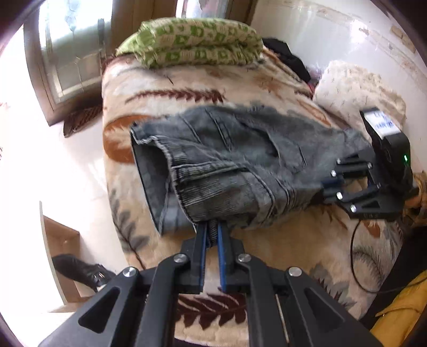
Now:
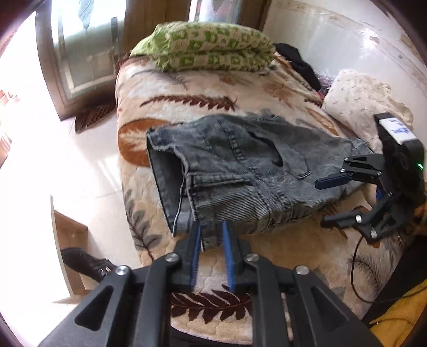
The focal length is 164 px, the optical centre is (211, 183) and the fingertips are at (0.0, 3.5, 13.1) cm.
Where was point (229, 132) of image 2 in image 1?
[218, 122]
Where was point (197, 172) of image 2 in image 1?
[182, 164]
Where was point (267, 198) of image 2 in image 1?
[269, 185]
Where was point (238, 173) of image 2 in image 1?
[231, 160]
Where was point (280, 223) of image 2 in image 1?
[282, 213]
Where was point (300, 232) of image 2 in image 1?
[300, 226]
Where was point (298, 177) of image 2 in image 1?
[292, 170]
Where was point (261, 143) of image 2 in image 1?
[253, 133]
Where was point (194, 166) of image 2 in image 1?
[178, 157]
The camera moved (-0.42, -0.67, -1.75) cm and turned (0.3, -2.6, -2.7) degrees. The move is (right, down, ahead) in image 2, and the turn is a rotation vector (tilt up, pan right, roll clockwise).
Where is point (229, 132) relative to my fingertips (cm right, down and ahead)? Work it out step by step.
In image 1: (218, 122)
Lens distortion: small
Corrected for the turn = (218, 122) rotated by (-0.3, 2.6, 2.7) degrees = (228, 123)
Parallax in y = 123 − 132 = -9 px, too small to triangulate
Estimated depth ≈ 21.7 cm
Right of the camera ≈ 2.5 cm
Down from the camera ≈ -7.0 cm
From the fingertips = (right, down, depth) − fingertips = (2.5, -7.0, 21.7) − (0.0, 3.5, 13.1) = (2.5, -10.5, 8.6) cm
Would closing now pinch that exact spot? no
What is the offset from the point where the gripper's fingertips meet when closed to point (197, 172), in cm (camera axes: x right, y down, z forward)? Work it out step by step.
In image 1: (182, 164)
Lens distortion: small
Corrected for the turn = (182, 164) rotated by (-0.3, 2.6, 2.7) degrees = (191, 164)
Parallax in y = 164 − 172 = -8 px, too small to triangulate
Estimated depth ≈ 14.0 cm
Right of the camera = (x − centre x) × depth / focal length = (197 − 211) × 14.0 / 164 = -1.2 cm
Down from the camera = (y − centre y) × depth / focal length = (172 − 183) × 14.0 / 164 = -0.9 cm
From the fingertips = (right, down, depth) − fingertips = (-1.2, -0.9, 14.0) − (0.0, 3.5, 13.1) = (-1.2, -4.4, 0.9) cm
Would closing now pinch that exact spot? no
